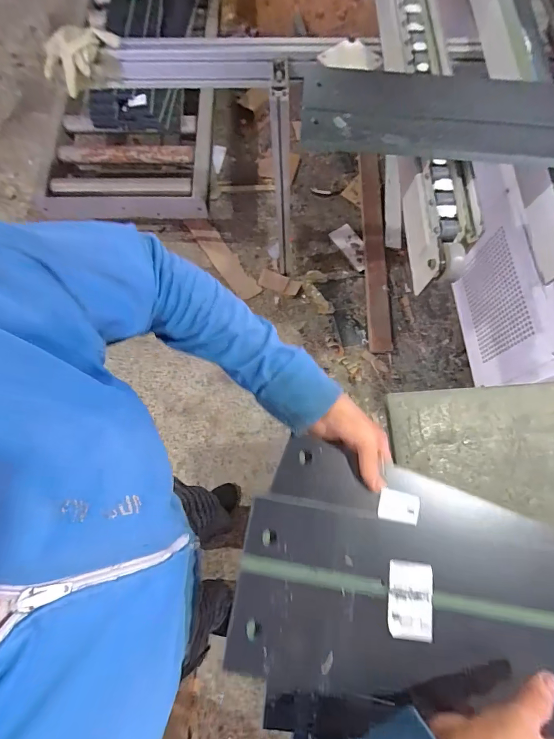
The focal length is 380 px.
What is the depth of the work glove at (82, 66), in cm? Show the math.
Edges: (44, 66), (119, 66)
Physical size ≈ 16.1 cm
Size in pixels = 119 - 44 = 75 px
Depth = focal length × physical size / size in pixels = 380 × 16.1 / 75 = 81.6 cm
